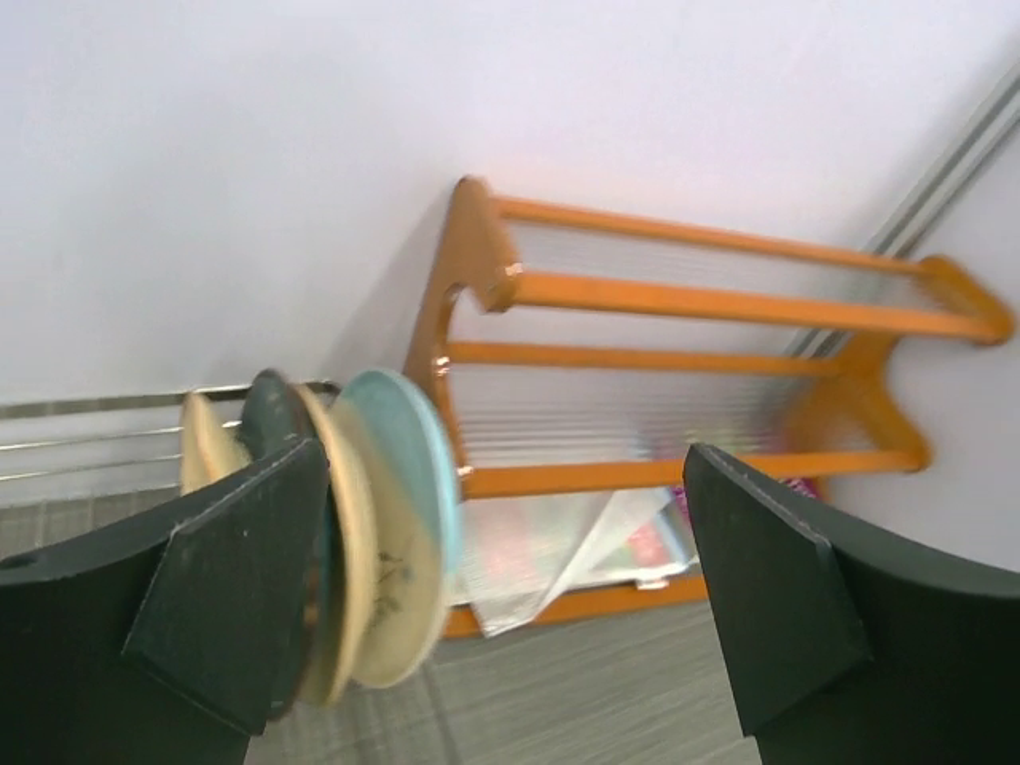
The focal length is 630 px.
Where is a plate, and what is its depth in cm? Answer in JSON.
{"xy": [384, 415], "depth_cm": 40.9}
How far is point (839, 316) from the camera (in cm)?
46.7
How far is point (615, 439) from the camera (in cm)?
64.5
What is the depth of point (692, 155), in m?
0.459
